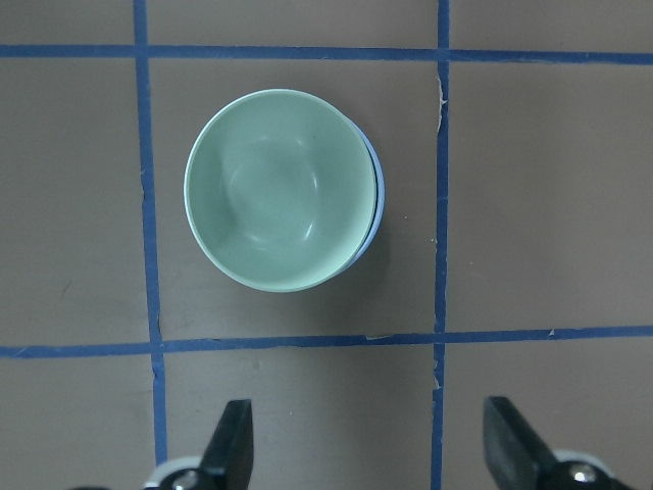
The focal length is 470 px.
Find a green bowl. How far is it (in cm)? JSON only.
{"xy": [280, 184], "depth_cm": 37.9}
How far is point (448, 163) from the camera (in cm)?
39.9
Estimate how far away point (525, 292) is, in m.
0.41
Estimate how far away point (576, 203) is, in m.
0.41
